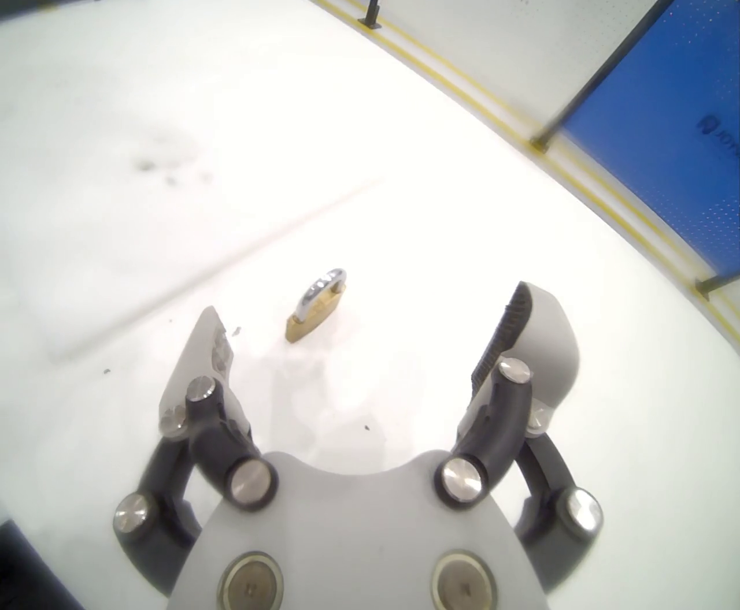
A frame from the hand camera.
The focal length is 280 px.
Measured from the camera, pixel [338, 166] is 27.6 centimeters away.
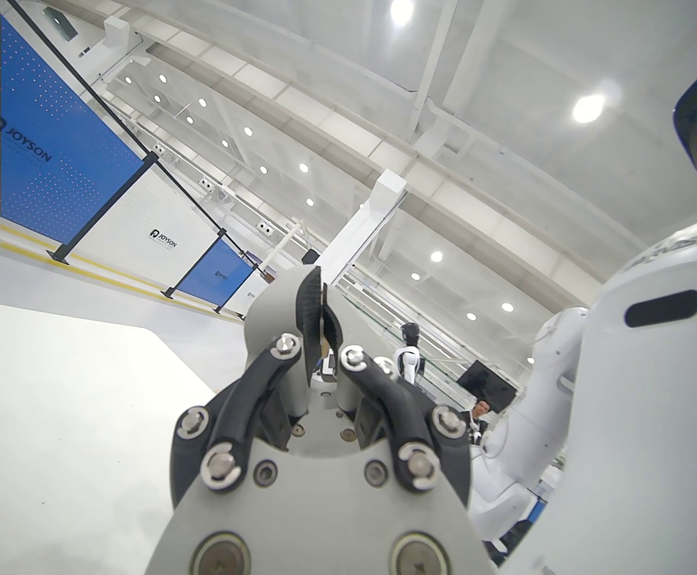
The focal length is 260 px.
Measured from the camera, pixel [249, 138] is 808.9 centimeters away.
